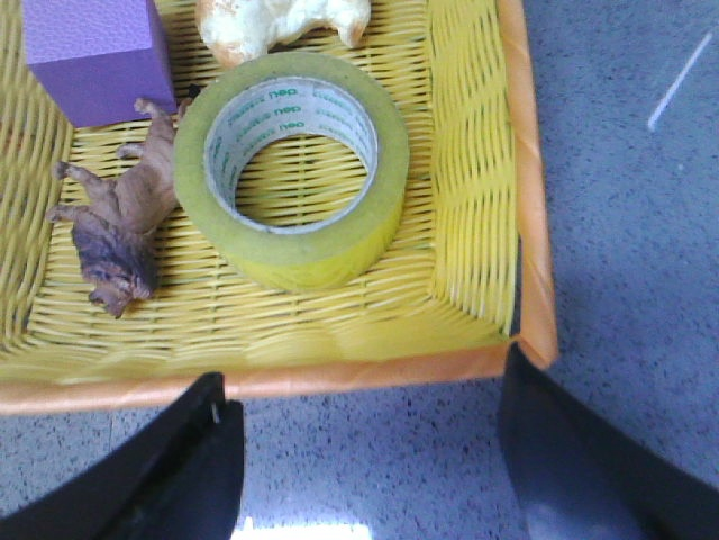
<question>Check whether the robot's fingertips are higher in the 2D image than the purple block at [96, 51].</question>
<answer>no</answer>
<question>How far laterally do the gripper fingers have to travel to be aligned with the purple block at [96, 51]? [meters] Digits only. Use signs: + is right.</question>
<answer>-0.131</answer>
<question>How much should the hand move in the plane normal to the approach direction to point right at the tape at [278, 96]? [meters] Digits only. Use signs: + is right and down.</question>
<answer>-0.044, -0.048</answer>
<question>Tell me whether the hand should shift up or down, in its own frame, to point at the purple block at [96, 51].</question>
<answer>up</answer>
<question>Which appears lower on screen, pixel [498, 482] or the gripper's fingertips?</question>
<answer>pixel [498, 482]</answer>
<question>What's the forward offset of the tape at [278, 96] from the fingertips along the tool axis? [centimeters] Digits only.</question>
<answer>19.4</answer>
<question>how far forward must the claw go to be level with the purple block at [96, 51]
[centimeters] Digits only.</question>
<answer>19.1</answer>
